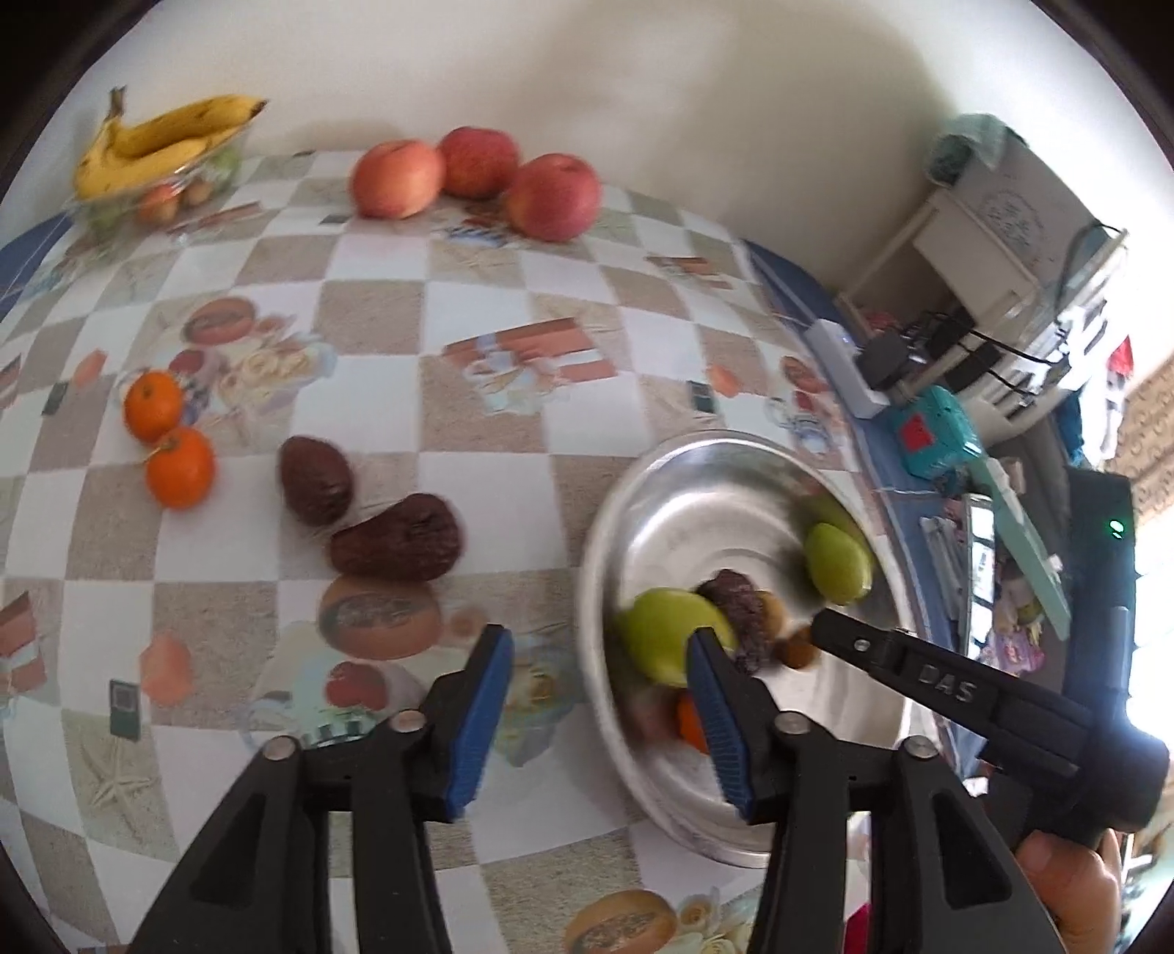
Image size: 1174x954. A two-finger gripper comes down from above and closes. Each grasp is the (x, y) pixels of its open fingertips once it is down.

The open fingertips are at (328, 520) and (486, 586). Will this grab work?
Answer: No

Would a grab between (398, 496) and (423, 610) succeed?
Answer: Yes

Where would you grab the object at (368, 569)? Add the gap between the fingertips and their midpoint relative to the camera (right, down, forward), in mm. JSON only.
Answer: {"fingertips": [[346, 620], [459, 495]], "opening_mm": 74, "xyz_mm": [-78, 15, 173]}

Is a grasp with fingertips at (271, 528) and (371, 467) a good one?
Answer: Yes

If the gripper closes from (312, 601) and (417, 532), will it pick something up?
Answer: No

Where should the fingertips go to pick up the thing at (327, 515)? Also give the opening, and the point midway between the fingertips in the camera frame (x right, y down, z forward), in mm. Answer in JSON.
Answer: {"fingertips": [[266, 515], [375, 473]], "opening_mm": 54, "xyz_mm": [-117, -10, 167]}

